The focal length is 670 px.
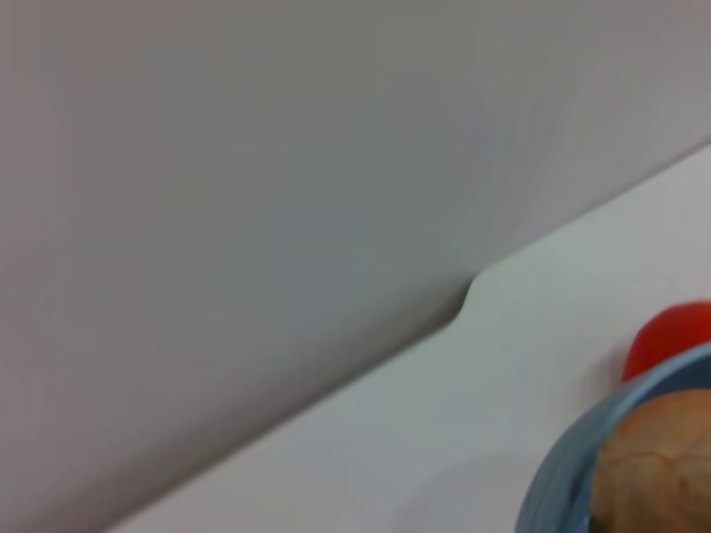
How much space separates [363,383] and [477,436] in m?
0.07

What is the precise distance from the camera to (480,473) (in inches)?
13.74

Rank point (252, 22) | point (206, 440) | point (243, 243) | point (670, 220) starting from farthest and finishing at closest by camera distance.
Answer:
1. point (670, 220)
2. point (206, 440)
3. point (243, 243)
4. point (252, 22)

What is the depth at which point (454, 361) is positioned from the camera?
1.315 ft

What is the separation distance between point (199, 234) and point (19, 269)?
0.07 meters

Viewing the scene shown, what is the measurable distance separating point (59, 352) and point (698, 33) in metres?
0.43

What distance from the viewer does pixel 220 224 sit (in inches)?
11.74

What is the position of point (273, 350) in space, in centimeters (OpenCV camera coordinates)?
(-4.2, 4.6, 38.1)

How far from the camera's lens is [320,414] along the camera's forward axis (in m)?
0.37

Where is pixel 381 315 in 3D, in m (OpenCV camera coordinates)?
(0.021, 0.029, 0.426)

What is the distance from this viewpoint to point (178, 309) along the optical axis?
31.5 cm

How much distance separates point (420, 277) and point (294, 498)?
15.8 cm

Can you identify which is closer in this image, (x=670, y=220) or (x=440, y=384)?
(x=440, y=384)

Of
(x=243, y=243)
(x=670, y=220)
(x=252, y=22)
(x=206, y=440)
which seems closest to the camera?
(x=252, y=22)

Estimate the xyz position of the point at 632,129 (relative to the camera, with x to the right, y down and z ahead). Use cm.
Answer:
(19.8, -9.8, 47.6)

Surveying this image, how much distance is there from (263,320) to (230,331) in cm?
2.0

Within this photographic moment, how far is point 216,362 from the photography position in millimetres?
356

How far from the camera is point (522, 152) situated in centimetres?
40.9

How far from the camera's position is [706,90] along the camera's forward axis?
508 millimetres

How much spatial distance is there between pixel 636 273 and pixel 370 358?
188mm

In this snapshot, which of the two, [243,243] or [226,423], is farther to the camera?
[226,423]

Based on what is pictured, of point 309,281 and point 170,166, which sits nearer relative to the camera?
point 170,166

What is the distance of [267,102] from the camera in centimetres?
27.2
